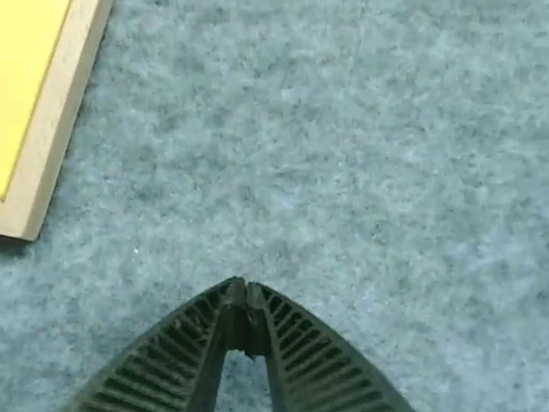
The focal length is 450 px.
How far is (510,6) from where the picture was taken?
0.157 metres

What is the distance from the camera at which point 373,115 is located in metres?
0.151

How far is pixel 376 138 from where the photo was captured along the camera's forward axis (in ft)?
0.490

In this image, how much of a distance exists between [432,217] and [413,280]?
21mm

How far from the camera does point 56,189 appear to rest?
151 millimetres

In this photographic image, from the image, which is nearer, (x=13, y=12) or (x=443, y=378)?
(x=443, y=378)

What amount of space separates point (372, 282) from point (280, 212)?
3.6cm

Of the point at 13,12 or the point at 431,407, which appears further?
the point at 13,12

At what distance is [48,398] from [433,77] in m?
0.158

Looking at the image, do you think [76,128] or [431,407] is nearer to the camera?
[431,407]

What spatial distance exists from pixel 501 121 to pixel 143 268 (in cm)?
12.5

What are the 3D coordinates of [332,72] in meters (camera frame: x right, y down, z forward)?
(0.020, -0.046, 0.155)

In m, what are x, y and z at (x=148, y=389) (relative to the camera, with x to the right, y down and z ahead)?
(-0.023, 0.034, 0.084)

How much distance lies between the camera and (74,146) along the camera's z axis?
0.505 feet

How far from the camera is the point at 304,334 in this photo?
10.1 centimetres

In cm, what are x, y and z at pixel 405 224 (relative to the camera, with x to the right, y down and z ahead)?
(4.1, 0.6, 14.3)

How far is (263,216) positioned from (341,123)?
0.041 m

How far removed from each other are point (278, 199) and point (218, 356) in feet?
0.188

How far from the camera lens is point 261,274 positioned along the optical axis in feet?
0.463

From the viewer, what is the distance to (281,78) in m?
0.155

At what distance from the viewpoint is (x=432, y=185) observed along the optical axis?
0.145 metres
